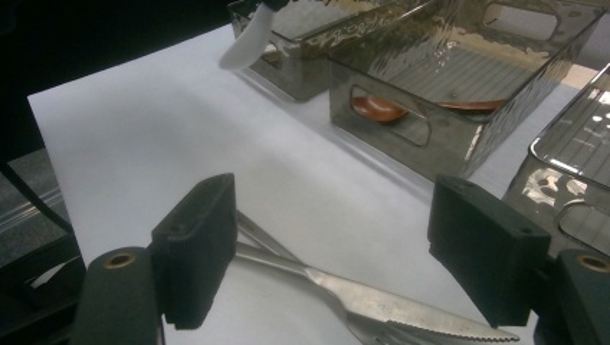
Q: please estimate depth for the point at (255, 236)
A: 10.0 in
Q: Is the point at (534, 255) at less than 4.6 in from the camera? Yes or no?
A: Yes
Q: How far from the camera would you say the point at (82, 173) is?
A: 12.7 in
